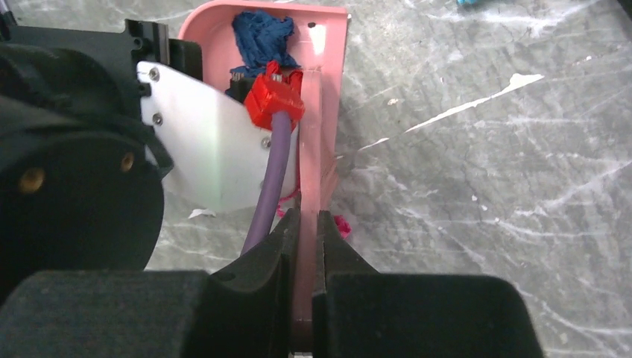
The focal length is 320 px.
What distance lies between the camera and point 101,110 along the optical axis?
141mm

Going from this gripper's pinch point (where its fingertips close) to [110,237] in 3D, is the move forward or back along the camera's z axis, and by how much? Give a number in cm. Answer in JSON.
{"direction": "back", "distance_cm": 7.2}

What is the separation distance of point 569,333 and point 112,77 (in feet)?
1.159

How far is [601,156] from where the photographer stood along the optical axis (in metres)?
0.225

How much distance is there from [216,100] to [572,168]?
9.71 inches

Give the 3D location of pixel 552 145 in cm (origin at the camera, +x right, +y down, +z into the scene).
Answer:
(16.7, -2.3, 23.2)

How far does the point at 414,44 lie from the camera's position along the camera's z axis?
0.244 m

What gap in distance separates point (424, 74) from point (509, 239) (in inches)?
5.65

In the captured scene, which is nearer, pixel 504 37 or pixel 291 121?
pixel 291 121

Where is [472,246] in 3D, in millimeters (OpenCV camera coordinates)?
(122, 56, 259)

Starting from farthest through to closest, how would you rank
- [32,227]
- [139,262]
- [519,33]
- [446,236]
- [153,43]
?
[446,236], [519,33], [153,43], [139,262], [32,227]

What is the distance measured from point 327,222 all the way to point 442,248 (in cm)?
17.5

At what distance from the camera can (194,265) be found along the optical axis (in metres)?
0.336

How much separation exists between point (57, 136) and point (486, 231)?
0.269 meters

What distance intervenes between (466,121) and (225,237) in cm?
24.1

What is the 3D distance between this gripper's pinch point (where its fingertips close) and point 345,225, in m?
0.136

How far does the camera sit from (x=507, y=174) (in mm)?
243

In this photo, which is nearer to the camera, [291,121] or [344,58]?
[291,121]

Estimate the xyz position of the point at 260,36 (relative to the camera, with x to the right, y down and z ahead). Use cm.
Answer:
(-4.7, -10.8, 24.6)

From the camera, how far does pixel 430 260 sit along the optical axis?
27.0 centimetres

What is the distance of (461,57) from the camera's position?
0.237 metres

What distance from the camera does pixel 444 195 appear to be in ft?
0.847

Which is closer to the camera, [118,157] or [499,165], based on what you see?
[118,157]

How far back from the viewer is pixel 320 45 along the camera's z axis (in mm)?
254

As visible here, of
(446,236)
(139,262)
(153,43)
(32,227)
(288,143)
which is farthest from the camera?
(446,236)

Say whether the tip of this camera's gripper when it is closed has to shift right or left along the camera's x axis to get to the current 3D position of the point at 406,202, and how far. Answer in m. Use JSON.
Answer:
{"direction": "right", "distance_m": 0.076}

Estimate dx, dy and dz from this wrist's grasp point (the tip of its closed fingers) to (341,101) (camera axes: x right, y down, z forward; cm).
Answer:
(2.2, -8.1, 11.7)
